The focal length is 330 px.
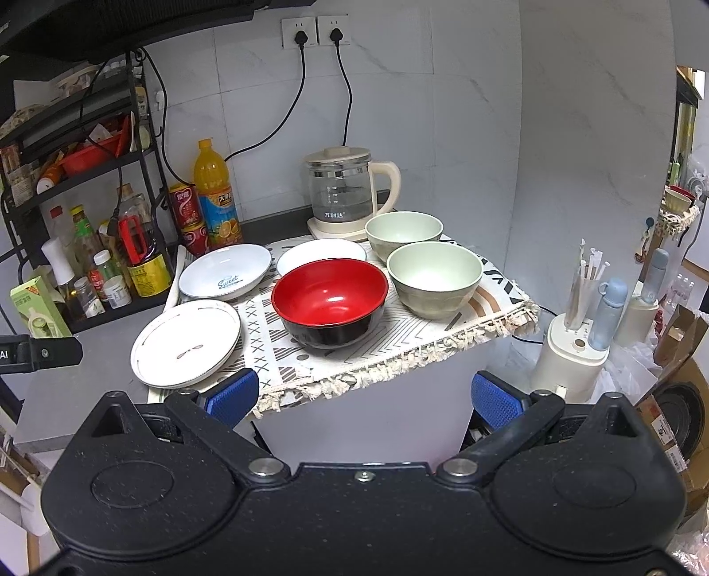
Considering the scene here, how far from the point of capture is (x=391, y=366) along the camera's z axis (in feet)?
1.518

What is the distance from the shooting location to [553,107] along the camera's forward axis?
0.816 metres

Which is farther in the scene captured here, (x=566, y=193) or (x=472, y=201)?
(x=472, y=201)

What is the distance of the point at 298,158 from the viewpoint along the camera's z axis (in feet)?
2.516

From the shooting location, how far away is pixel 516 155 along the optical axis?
1.039 metres

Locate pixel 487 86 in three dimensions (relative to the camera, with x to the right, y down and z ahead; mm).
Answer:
(393, -654, 849)

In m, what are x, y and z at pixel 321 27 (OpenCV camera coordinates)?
(-0.100, -0.631, 0.594)

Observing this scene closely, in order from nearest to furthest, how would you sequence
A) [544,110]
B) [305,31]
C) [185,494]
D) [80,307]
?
[185,494] → [80,307] → [305,31] → [544,110]

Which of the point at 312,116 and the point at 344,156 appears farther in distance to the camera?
the point at 312,116

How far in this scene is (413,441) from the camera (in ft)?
2.291

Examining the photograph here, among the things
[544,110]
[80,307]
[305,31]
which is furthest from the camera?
[544,110]

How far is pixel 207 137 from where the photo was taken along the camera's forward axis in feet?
2.120

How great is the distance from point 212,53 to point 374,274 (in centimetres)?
62.5

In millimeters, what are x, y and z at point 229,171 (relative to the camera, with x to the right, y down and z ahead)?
(-324, -291, 712)

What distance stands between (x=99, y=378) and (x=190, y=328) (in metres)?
0.206

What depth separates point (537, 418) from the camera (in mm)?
72

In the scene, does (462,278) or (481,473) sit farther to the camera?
(462,278)

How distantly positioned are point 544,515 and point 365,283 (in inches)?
18.45

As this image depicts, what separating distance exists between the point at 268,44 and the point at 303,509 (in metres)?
0.836

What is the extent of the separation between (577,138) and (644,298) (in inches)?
23.91

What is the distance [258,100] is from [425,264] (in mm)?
540

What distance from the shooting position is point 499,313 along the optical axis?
0.519 metres

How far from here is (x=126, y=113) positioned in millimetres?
497
